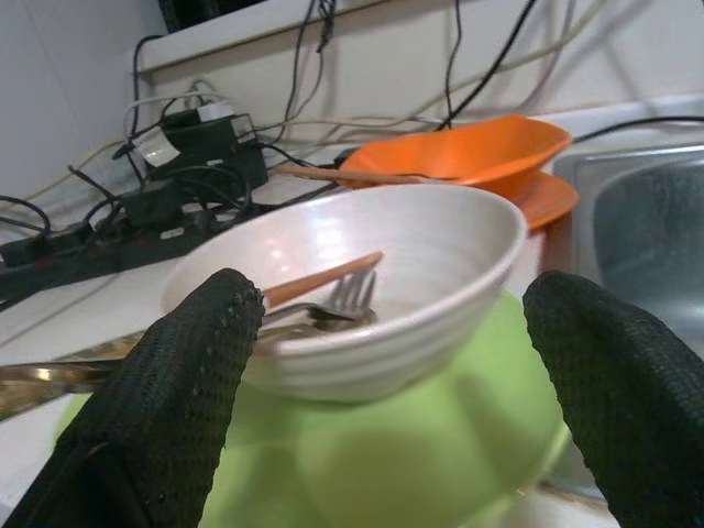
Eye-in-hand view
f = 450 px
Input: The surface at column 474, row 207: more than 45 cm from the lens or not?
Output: No.
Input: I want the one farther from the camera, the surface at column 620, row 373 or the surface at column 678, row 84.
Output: The surface at column 678, row 84.
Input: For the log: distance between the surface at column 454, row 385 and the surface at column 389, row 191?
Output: 12.3 cm.
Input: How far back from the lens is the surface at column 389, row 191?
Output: 26.2 cm.
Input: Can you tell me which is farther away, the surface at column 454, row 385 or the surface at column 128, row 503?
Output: The surface at column 454, row 385.
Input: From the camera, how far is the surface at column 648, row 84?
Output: 48.8 cm.
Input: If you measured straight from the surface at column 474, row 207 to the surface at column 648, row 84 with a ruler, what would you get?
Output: 41.6 cm.
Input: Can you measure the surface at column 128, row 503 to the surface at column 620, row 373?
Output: 7.2 cm.
